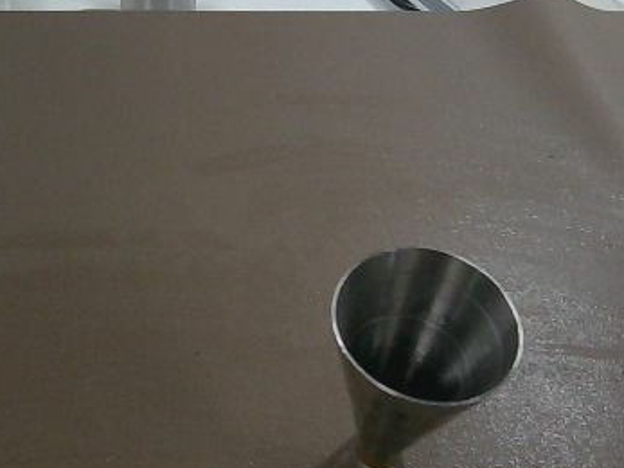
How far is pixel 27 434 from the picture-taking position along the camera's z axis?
296 millimetres

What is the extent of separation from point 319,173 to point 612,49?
0.747 ft

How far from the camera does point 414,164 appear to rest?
0.419m

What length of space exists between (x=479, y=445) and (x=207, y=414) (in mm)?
102

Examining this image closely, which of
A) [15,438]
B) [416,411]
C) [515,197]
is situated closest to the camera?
[416,411]

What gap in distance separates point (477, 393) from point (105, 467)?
0.145m

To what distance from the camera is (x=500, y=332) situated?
8.35 inches

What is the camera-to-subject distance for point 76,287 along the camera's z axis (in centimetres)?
34.1

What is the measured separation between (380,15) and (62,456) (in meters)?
0.325

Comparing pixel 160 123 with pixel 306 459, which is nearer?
pixel 306 459

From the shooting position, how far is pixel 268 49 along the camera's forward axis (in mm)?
466

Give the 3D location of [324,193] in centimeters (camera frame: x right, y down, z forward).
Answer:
(0.6, -1.9, 39.7)

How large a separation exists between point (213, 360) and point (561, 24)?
32.5 cm

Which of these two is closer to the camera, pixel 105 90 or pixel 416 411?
pixel 416 411

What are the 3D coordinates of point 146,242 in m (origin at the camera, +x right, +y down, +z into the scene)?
(-0.072, 0.003, 0.362)

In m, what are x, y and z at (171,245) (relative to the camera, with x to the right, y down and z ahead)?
(-0.061, 0.005, 0.362)

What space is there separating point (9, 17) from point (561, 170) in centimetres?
30.7

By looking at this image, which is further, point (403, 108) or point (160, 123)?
point (403, 108)

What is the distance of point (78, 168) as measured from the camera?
0.386 metres

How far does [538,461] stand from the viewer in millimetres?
317

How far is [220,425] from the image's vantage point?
0.308 m

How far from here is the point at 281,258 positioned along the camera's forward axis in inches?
14.41

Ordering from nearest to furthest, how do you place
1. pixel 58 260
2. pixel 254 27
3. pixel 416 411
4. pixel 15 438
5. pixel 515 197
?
1. pixel 416 411
2. pixel 15 438
3. pixel 58 260
4. pixel 515 197
5. pixel 254 27
